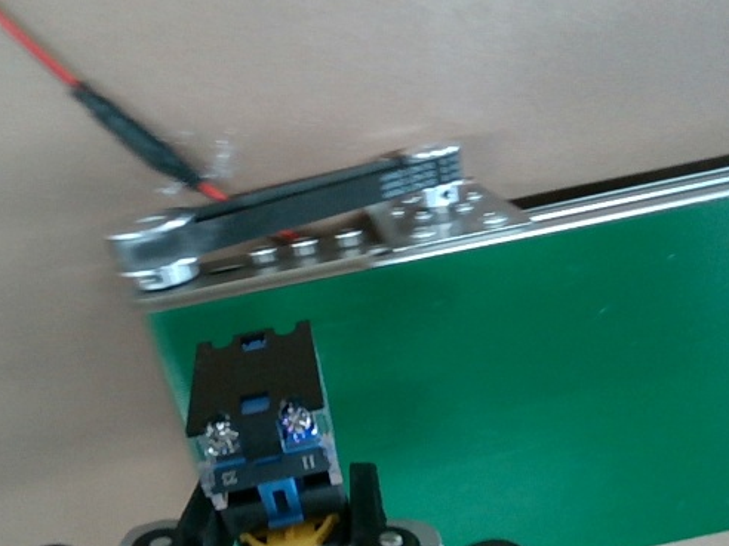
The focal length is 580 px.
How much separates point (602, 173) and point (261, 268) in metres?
0.16

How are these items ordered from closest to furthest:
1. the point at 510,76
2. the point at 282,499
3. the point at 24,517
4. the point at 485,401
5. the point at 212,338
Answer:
the point at 282,499 < the point at 212,338 < the point at 485,401 < the point at 510,76 < the point at 24,517

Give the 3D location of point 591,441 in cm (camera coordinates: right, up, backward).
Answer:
(8.6, -6.4, -22.2)

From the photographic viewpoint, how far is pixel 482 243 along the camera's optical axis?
0.19 metres

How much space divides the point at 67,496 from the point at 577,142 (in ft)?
0.98

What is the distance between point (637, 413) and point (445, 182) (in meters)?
0.11

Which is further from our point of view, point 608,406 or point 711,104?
point 711,104

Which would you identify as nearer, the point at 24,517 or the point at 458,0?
the point at 458,0

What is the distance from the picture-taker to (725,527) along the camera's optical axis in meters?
0.25

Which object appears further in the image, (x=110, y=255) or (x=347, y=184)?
(x=110, y=255)

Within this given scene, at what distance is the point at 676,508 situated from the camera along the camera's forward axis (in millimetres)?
239

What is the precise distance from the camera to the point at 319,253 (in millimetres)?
191

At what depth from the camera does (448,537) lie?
230 millimetres

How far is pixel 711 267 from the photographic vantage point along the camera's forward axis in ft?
0.67

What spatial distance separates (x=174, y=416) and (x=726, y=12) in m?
0.30

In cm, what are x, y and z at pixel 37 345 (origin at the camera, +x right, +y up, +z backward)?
(-14.9, -3.3, -25.1)

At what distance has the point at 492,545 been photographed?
0.365 ft

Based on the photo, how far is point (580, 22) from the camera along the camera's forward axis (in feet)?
0.78

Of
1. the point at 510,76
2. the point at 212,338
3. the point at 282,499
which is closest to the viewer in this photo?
the point at 282,499

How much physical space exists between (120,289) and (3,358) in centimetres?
6.6

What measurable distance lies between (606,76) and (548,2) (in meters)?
0.04

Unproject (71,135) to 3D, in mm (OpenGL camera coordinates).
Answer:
(-117, 55, -222)

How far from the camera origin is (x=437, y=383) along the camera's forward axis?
0.673 feet
